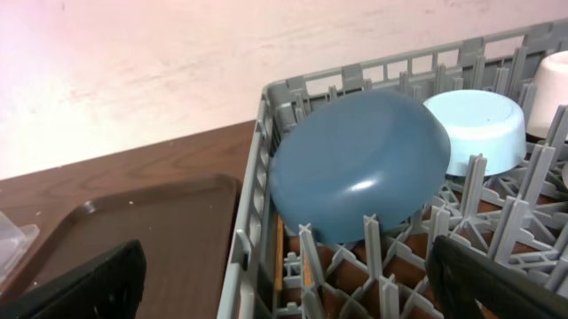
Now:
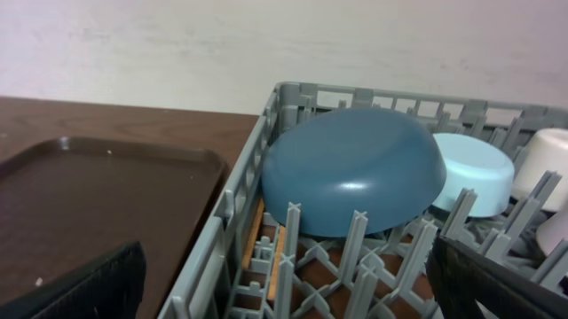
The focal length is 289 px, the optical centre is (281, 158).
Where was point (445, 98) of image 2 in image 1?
[437, 49]
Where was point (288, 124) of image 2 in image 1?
[288, 122]
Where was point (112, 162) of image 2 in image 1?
[137, 212]
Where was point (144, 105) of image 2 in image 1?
[148, 142]
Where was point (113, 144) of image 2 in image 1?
[132, 195]
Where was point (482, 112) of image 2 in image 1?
[480, 50]
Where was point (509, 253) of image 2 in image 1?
[540, 199]
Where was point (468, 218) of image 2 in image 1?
[486, 178]
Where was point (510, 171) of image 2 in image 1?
[519, 117]
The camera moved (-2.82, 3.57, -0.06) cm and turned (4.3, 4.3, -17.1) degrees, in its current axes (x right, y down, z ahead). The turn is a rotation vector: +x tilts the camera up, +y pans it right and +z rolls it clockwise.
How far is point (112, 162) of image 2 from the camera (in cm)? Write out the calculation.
In image 1: (137, 212)
Lens distortion: small
Corrected for the turn = (137, 212) rotated by (-4.3, -4.3, 17.1) degrees = (94, 186)
Shift in y = 186 - 162 = 24 px
Pixels from centre = 186 - 158 = 28 px
Depth = (focal length · move down - pixels from centre · move ahead) / shift = (289 · 3.57 - 28 · (-0.06)) / 24 = (1031.73 - (-1.68)) / 24 = 1033.41 / 24 = 43.1 cm
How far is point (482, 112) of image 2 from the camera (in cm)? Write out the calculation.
In image 1: (480, 50)
Lens distortion: small
Corrected for the turn = (480, 50) rotated by (-4.3, -4.3, 17.1) degrees = (465, 134)
Shift in y = 134 - 112 = 22 px
Pixels from centre = 134 - 158 = -24 px
Depth = (focal length · move down - pixels from centre · move ahead) / shift = (289 · 3.57 - (-24) · (-0.06)) / 22 = (1031.73 - 1.44) / 22 = 1030.29 / 22 = 46.8 cm
